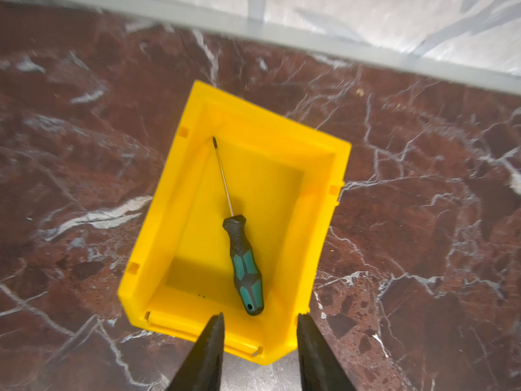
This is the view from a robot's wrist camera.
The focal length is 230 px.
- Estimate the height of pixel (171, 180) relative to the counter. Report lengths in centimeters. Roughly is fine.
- It's 8 cm up.
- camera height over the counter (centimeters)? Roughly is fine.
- It's 23 cm up.
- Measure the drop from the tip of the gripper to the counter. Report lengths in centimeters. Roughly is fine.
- I'd estimate 14 cm.
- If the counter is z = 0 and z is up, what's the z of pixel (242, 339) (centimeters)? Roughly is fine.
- It's 5 cm up.
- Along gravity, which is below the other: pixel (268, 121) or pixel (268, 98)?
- Pixel (268, 98) is lower.
